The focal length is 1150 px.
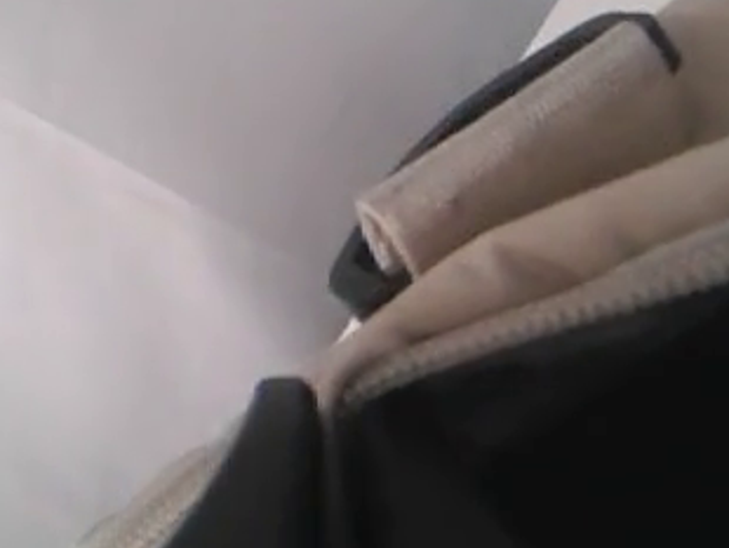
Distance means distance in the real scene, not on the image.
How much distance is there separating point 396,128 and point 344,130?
0.024 m

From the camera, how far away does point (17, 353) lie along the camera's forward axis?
0.418 metres

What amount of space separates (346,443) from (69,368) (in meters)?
0.344

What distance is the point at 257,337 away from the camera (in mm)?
471

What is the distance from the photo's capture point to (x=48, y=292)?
1.362ft

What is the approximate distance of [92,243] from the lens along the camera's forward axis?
41.6 centimetres

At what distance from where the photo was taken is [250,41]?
1.360 feet

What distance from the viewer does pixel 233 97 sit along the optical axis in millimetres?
421

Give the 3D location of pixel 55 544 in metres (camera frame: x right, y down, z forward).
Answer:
(-0.120, 0.104, 0.458)

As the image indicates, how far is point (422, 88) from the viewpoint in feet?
1.522

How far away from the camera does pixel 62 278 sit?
0.416m

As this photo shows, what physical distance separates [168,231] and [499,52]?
15.8 cm

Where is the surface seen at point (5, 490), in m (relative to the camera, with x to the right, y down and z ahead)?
(-0.133, 0.080, 0.437)

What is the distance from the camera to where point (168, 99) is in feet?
1.340

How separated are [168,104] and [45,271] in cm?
7.4

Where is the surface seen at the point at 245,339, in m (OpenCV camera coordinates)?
(-0.048, 0.026, 0.468)
